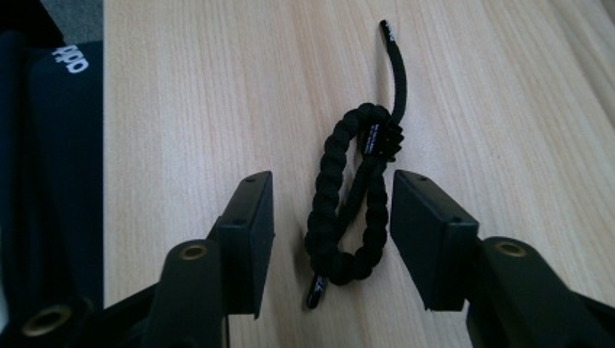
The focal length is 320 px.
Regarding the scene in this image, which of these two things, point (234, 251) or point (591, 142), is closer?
point (234, 251)

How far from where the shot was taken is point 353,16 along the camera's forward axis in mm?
145

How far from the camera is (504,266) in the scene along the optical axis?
0.060 meters

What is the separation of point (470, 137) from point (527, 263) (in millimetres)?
80

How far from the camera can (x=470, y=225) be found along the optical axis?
0.216 ft

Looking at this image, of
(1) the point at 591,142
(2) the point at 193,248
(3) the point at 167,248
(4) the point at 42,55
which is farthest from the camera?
(4) the point at 42,55

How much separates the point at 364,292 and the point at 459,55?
11.1 centimetres

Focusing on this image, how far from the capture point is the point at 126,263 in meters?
0.110

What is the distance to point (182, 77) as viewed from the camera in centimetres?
13.1

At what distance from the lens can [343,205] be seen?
0.394ft

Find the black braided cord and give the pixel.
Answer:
(354,196)

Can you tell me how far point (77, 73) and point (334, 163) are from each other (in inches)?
6.71

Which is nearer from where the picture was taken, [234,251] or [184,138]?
[234,251]

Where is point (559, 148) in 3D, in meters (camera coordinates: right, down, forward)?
(0.105, -0.010, 0.130)

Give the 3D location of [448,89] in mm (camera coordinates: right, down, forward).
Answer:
(61, -37, 136)

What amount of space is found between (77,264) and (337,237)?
133mm

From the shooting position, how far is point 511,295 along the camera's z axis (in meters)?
0.053

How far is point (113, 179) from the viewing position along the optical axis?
0.118m
